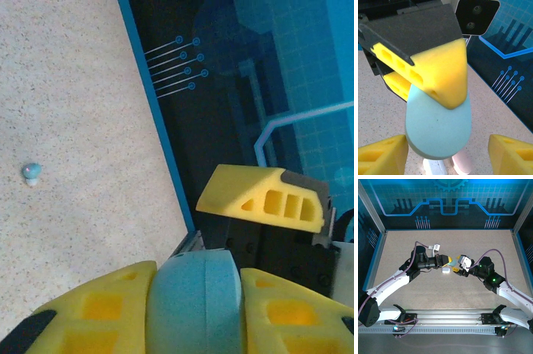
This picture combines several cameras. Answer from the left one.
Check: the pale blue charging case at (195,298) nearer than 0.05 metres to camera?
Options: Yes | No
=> No
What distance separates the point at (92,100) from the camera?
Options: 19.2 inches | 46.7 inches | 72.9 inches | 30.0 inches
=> 19.2 inches
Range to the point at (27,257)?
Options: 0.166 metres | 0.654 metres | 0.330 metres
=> 0.330 metres
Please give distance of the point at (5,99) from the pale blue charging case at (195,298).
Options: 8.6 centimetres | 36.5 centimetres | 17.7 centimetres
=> 36.5 centimetres
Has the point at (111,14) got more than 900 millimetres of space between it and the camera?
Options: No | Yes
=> No
